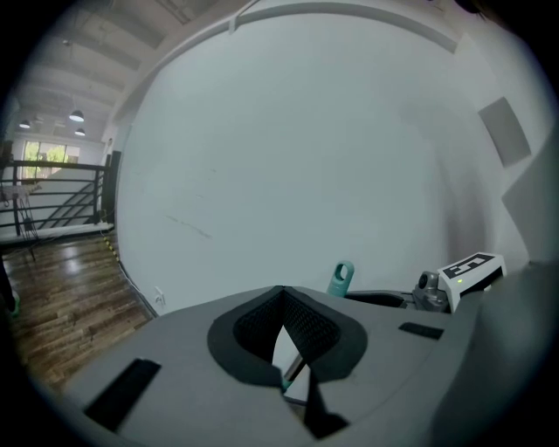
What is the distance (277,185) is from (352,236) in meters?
0.212

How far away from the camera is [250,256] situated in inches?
13.85

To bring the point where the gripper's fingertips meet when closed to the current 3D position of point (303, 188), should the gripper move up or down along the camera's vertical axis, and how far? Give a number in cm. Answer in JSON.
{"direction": "up", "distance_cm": 13.3}

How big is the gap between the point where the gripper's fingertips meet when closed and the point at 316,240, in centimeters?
20.5

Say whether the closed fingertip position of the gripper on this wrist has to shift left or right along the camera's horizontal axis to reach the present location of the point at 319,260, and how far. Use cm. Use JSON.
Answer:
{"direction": "right", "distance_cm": 8.4}

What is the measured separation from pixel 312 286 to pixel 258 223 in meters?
0.211

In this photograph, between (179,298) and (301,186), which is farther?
(179,298)

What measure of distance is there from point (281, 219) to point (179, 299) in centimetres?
64.0

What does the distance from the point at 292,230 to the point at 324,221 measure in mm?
79

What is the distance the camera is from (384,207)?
25.0 centimetres

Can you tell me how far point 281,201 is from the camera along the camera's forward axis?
12.36 inches

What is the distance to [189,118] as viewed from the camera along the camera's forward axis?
382 mm

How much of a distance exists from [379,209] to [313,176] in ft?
0.552

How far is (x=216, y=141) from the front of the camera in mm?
352

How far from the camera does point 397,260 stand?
248mm

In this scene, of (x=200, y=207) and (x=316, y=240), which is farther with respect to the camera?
(x=200, y=207)

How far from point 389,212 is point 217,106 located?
0.613 metres

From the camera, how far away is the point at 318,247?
0.983 ft

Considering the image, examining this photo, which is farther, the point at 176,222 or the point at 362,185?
the point at 176,222

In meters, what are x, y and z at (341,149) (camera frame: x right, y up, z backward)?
(0.139, 0.168, -0.265)

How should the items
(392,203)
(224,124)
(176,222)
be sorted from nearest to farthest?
(392,203) < (224,124) < (176,222)

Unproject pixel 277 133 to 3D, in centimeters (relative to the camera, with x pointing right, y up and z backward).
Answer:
(-0.8, 23.0, -30.0)

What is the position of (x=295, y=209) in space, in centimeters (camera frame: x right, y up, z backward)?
(3.6, 3.0, -30.7)

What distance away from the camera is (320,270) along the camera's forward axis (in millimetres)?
302

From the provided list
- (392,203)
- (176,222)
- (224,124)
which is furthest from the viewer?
(176,222)

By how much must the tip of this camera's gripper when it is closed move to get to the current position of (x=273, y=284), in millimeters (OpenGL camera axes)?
(-26, -115, -230)

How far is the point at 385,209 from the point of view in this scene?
250 millimetres
